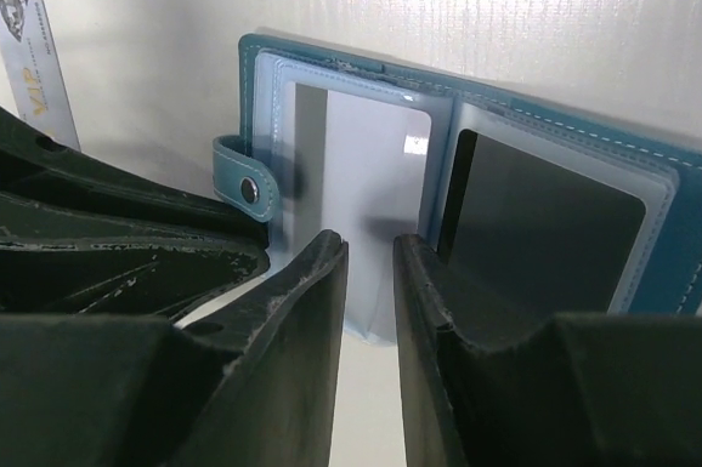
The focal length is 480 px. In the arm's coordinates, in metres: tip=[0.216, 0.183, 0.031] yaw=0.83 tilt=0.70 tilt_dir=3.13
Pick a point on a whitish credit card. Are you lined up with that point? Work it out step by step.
Whitish credit card: pixel (20, 21)
Spot straight below the gripper: (383, 229)
Offset right in the image: about -0.224 m
Offset up in the image: about 0.060 m
Image right, in the arm's axes = (cos(yaw), sin(yaw)) = (cos(0.83), sin(0.83)) = (0.675, 0.738)
Image up, in the arm's axes = (-sin(yaw), cos(yaw)) = (-0.738, 0.675)
Move = offset right * image right + offset up * image up = -0.224 * (0.675, 0.738) + 0.060 * (-0.738, 0.675) = (-0.195, -0.125) m
Goal = tip + move = (0.216, 0.183) + (-0.195, -0.125) = (0.021, 0.058) m
Length of the move = sqrt((-0.195)^2 + (-0.125)^2) = 0.232 m
Lined up (within 0.02 m)? 0.232 >= 0.02, so no
